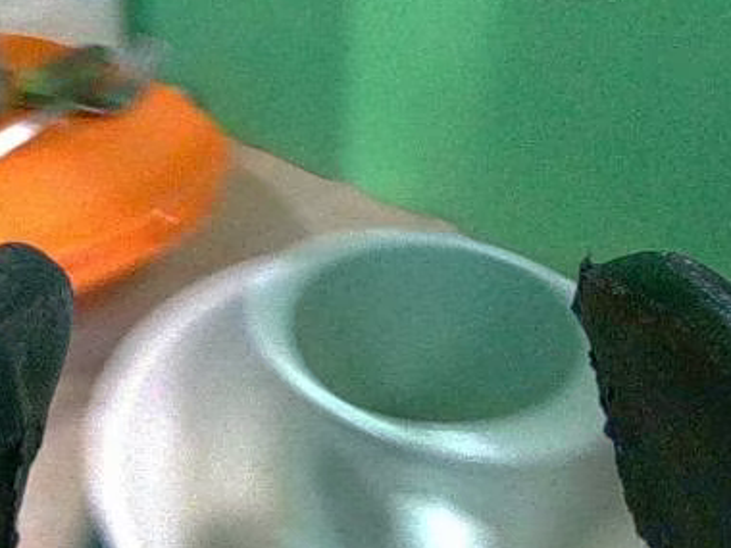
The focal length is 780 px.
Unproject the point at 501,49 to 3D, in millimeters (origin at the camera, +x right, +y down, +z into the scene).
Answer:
(58, -98, 342)

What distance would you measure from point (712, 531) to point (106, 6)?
449 millimetres

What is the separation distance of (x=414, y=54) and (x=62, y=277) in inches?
11.88

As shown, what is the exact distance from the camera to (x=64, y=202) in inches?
11.82

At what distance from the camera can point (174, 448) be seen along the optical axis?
210mm

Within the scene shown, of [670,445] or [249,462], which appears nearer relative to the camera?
[670,445]

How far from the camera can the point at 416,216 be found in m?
0.405

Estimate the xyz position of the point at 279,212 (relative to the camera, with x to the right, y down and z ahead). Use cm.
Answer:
(-4.6, -3.2, 40.9)

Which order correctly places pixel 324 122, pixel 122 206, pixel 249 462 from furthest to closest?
pixel 324 122 → pixel 122 206 → pixel 249 462

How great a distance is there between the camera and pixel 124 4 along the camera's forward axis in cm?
49.0

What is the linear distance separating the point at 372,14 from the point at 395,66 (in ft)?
0.091

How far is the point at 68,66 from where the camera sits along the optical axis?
36.5 centimetres

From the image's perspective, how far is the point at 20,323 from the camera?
79mm

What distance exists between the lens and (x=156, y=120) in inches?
13.92

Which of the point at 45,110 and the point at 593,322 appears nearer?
the point at 593,322

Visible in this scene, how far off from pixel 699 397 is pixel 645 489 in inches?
0.62

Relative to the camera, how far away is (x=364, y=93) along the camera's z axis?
0.395 metres

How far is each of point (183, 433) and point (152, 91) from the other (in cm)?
21.6

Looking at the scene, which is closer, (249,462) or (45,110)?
(249,462)

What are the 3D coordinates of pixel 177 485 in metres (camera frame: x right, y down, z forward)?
(-0.050, 0.056, 0.207)

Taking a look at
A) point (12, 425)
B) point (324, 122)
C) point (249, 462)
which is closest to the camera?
point (12, 425)

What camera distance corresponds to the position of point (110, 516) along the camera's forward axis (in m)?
0.175

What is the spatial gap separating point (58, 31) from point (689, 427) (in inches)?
16.39
